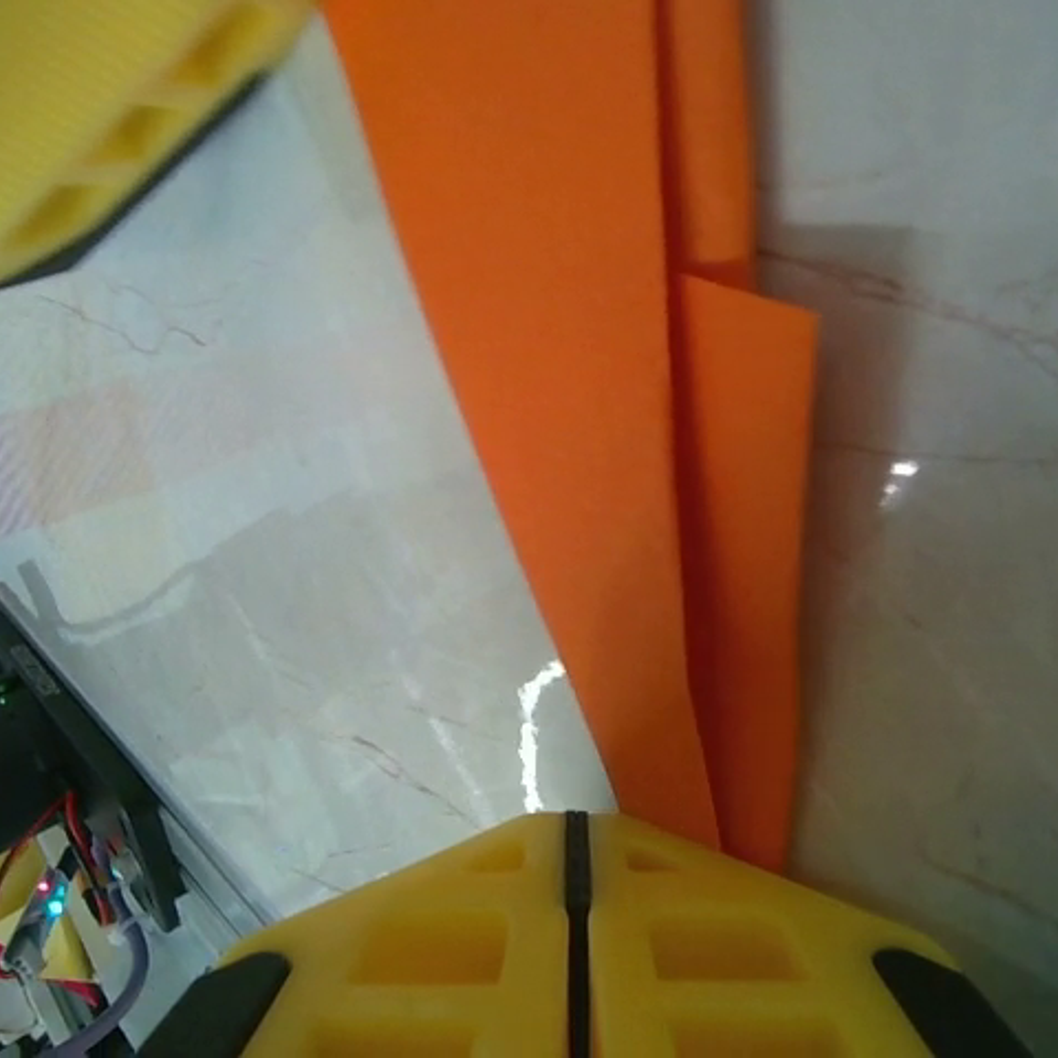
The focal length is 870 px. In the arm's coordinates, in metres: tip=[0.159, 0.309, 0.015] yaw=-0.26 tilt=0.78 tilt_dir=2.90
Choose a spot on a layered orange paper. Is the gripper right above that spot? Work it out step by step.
Layered orange paper: at (563, 144)
Where the gripper would land: (616, 828)
Gap right in the picture ≈ -0.002 m
Gap up in the picture ≈ 0.070 m
Picture right, in the arm's axes = (cos(yaw), sin(yaw)) = (cos(-0.26), sin(-0.26)) = (0.966, -0.257)
Picture up, in the arm's axes = (-sin(yaw), cos(yaw)) = (0.257, 0.966)
Move = gap right × picture right + gap up × picture up = -0.002 × (0.966, -0.257) + 0.070 × (0.257, 0.966) = (0.016, 0.068) m
Goal = tip + move = (0.159, 0.309) + (0.016, 0.068) = (0.175, 0.377) m
Length of the move = √(0.016² + 0.068²) = 0.070 m
Lined up (within 0.02 m)? 0.070 ≥ 0.02, so no
